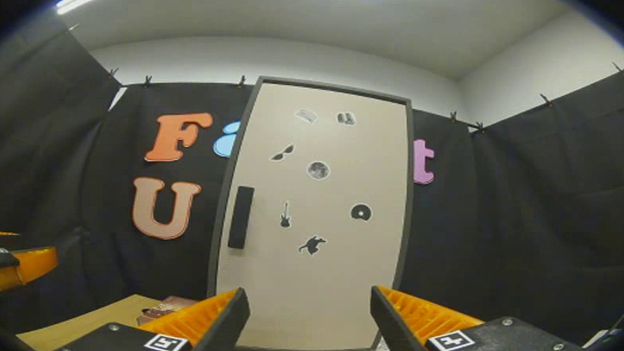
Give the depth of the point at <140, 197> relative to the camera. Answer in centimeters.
96 centimeters.

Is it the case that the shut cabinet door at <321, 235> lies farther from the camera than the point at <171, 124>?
No.

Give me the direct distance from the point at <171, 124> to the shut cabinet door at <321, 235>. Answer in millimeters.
1058 millimeters.

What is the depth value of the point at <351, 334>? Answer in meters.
0.40 meters.

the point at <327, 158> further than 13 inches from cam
Yes.

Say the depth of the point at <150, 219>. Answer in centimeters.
95 centimeters.

